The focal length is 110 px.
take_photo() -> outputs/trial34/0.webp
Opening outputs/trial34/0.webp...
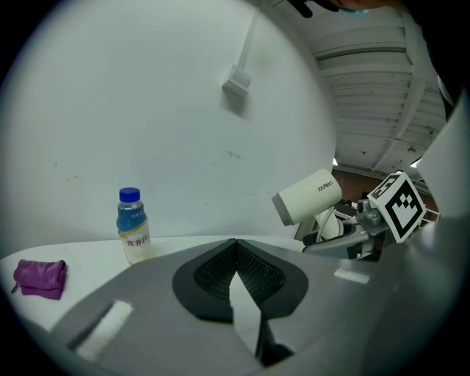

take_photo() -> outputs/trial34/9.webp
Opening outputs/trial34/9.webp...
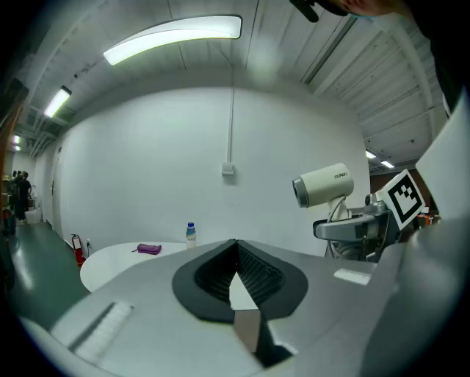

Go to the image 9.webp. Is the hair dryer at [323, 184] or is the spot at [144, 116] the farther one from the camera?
the spot at [144, 116]
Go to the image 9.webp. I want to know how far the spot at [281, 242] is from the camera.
0.829 m
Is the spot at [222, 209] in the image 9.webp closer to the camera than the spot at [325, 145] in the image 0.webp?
yes
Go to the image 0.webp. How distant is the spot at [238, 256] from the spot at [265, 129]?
0.511 m
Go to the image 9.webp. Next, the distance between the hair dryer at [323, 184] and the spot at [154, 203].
1.017 m
